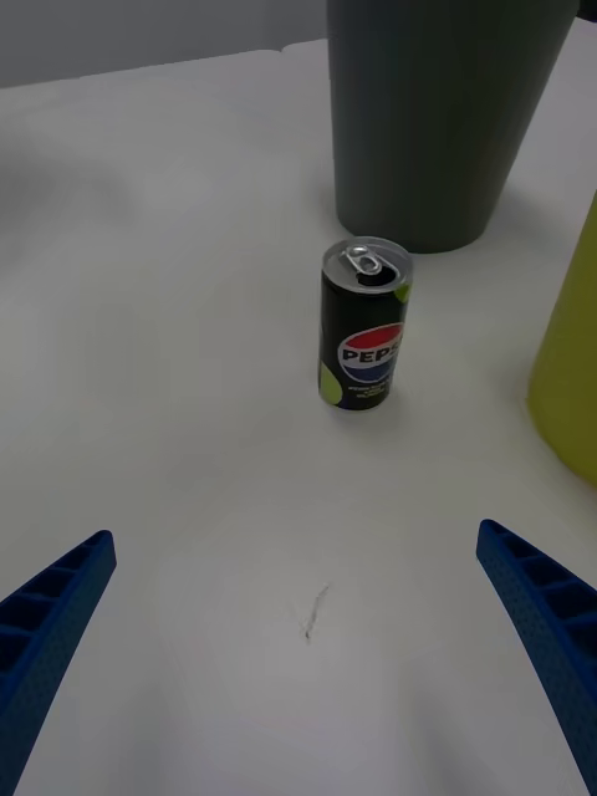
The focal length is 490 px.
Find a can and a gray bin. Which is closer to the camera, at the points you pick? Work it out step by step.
Can: at (365, 327), depth ≈ 27.5 cm
Gray bin: at (435, 117), depth ≈ 35.8 cm
Depths: 27.5 < 35.8
Closer to the camera: can
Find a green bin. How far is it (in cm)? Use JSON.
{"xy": [569, 362], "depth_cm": 27.9}
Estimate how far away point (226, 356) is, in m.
0.367
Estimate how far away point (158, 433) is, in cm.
31.6
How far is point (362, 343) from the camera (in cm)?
28.4
